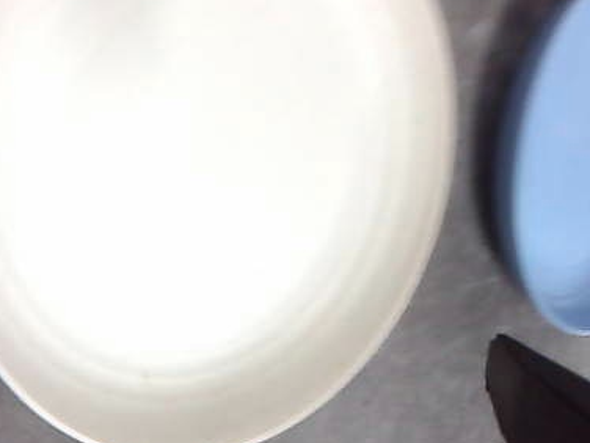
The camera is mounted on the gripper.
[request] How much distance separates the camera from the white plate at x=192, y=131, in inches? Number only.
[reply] 9.8
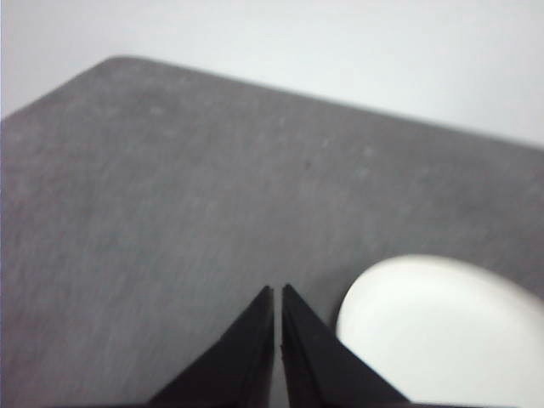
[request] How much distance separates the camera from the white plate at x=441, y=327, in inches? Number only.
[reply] 12.2
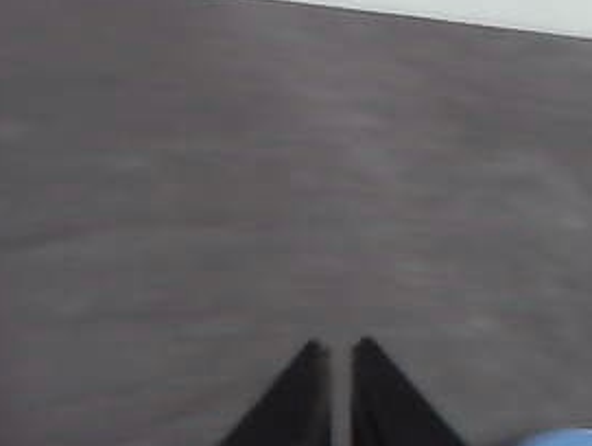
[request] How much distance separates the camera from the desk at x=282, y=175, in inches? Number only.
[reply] 26.3
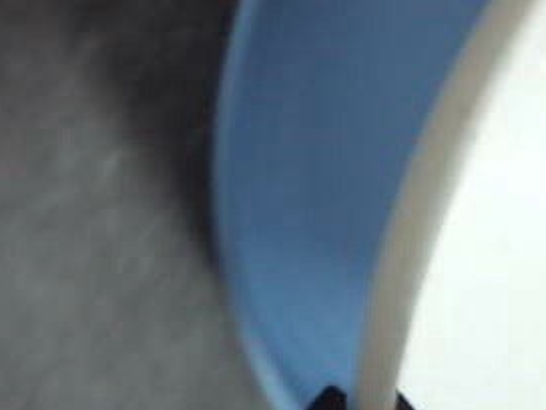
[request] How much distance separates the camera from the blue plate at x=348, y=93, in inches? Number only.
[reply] 8.3
